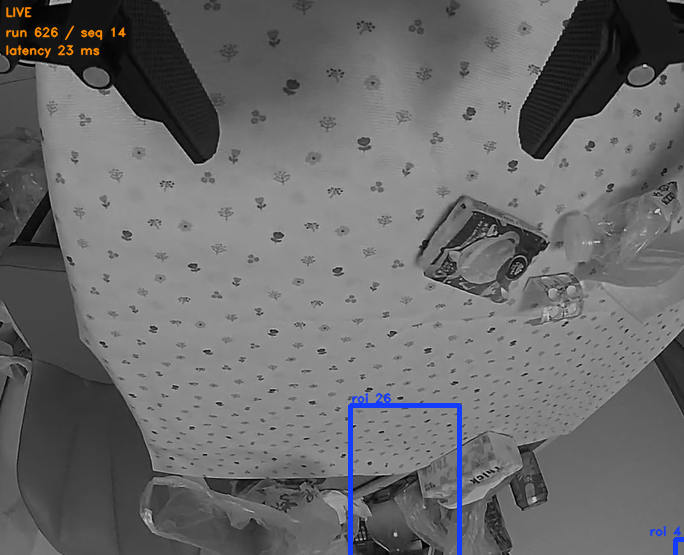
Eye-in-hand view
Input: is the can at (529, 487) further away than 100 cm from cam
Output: Nope.
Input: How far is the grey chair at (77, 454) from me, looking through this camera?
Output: Close to 71.4 cm.
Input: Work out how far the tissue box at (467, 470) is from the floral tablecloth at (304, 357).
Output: I'd say 35.0 cm.
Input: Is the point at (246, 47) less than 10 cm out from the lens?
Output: Nope.
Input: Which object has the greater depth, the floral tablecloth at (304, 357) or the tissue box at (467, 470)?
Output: The tissue box is the more distant one.
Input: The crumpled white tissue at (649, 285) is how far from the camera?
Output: About 21.2 cm.
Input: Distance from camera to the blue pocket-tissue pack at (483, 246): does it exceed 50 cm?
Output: Nope.
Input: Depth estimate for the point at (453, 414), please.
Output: Roughly 44.0 cm.
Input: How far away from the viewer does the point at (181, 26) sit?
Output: It's 13.6 cm away.
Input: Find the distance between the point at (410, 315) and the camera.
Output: 28.9 cm or so.
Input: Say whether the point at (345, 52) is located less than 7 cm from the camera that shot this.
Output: Nope.
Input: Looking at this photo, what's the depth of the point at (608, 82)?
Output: 6.5 cm, roughly.
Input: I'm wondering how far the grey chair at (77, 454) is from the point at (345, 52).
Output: About 98.2 cm.
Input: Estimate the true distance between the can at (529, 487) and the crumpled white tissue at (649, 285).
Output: Around 56.0 cm.
